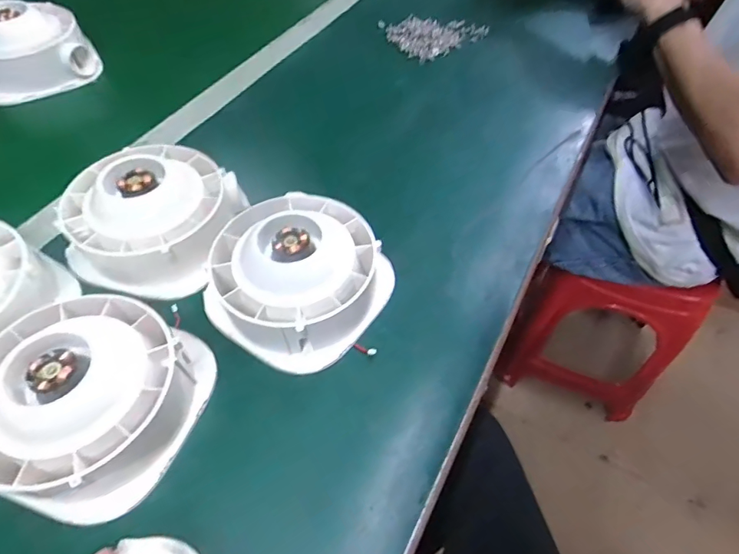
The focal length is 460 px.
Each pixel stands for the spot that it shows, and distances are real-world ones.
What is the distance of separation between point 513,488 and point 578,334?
2.549ft

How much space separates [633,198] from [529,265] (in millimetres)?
349

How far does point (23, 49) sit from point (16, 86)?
4.3cm

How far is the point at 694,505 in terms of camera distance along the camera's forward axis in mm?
916

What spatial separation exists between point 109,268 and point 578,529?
104.8 centimetres

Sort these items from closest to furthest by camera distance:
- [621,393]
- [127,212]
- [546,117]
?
[127,212] → [546,117] → [621,393]

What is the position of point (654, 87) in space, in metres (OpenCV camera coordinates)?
(0.426, -0.282, 0.651)

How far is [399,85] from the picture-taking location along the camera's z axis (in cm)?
57.7

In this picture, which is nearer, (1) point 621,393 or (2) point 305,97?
(2) point 305,97

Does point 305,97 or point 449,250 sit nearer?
point 449,250

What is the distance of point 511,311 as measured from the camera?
15.45 inches

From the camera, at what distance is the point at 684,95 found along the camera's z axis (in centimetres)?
50.9

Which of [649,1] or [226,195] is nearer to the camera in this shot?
[226,195]

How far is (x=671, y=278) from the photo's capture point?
2.214ft

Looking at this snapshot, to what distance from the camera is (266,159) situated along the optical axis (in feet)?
1.699

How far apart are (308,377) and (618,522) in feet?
3.103

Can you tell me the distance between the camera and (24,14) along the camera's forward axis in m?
0.562

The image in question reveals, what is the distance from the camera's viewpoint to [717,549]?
0.882 metres

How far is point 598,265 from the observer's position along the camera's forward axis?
2.430 feet

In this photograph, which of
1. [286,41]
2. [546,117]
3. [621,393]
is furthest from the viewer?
[621,393]

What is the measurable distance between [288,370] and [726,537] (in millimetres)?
1052

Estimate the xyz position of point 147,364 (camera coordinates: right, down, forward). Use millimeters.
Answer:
(-147, 59, 318)

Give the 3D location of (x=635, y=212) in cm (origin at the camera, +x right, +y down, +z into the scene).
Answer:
(39.4, -9.6, 65.0)
